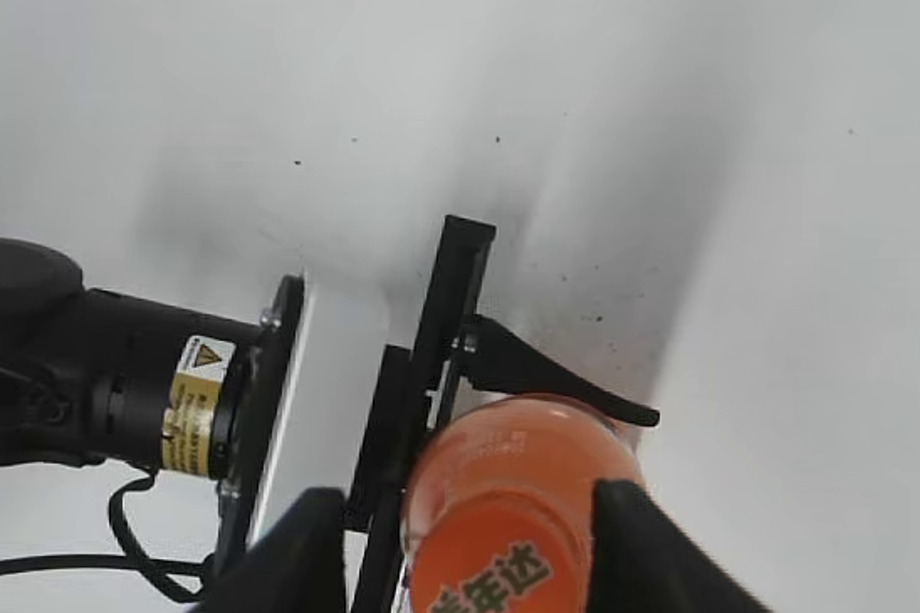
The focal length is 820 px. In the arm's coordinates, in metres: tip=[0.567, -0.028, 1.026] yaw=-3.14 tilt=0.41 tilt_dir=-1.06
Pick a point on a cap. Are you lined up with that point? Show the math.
Cap: at (494, 602)
Where the gripper would land: (485, 522)
Gap right in the image ≈ 0.002 m
Gap up in the image ≈ -0.013 m
Image right, in the arm's axes = (cos(yaw), sin(yaw)) = (cos(-3.14), sin(-3.14)) = (-1.000, -0.002)
Image up, in the arm's axes = (-sin(yaw), cos(yaw)) = (0.002, -1.000)
Move = gap right * image right + gap up * image up = 0.002 * (-1.000, -0.002) + (-0.013) * (0.002, -1.000) = (-0.002, 0.013) m
New position = tip + move = (0.567, -0.028) + (-0.002, 0.013) = (0.565, -0.015) m
Distance to move = sqrt((-0.002)^2 + 0.013^2) = 0.013 m
Lined up (within 0.02 m)? 0.013 < 0.02, so yes
